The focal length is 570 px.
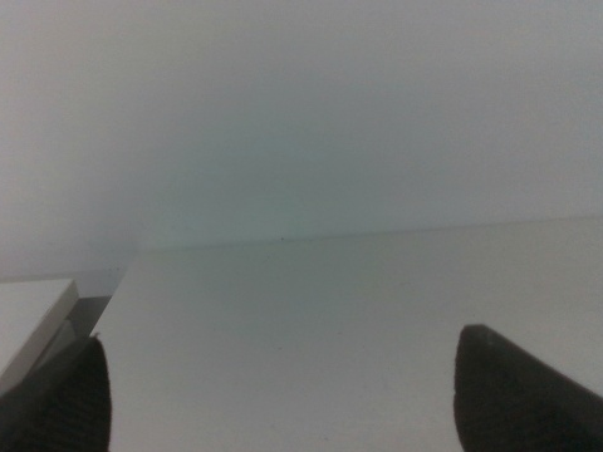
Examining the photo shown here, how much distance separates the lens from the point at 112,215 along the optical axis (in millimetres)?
653

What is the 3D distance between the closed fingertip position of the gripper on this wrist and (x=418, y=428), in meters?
0.28

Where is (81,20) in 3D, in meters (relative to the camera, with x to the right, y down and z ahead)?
(-0.222, -0.207, 0.563)

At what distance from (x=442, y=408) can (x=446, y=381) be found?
29 millimetres

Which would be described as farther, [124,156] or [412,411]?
[124,156]

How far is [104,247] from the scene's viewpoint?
0.67m

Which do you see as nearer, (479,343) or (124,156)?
(479,343)

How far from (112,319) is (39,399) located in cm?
46.4

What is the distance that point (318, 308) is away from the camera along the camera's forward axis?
519 mm

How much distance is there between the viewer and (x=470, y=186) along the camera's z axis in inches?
25.59

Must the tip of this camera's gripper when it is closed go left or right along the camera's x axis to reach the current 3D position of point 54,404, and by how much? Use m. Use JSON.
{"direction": "left", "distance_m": 0.036}

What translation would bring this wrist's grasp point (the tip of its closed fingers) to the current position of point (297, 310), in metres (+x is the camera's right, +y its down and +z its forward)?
(0.000, 0.046, 0.398)

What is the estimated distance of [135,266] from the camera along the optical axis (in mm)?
630

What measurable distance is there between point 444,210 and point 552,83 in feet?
0.55

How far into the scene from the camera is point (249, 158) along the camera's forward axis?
0.63m

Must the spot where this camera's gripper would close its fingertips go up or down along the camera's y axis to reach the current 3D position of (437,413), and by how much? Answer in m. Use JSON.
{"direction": "down", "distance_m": 0.093}

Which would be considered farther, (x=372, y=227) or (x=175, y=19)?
(x=372, y=227)

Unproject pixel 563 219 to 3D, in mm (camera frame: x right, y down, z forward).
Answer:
(293, -8, 663)

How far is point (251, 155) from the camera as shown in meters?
0.63

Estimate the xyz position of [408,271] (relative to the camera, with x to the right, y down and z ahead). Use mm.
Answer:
(106, 45, 572)

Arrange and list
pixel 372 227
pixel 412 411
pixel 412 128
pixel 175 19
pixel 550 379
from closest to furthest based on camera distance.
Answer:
1. pixel 550 379
2. pixel 412 411
3. pixel 175 19
4. pixel 412 128
5. pixel 372 227

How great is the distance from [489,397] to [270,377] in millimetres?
342

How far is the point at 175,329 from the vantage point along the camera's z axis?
1.653ft

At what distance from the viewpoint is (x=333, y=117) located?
2.007 feet

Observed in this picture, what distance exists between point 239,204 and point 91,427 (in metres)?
0.55

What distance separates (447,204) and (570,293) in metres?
0.18

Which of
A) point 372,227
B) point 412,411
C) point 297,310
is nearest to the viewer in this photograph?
point 412,411
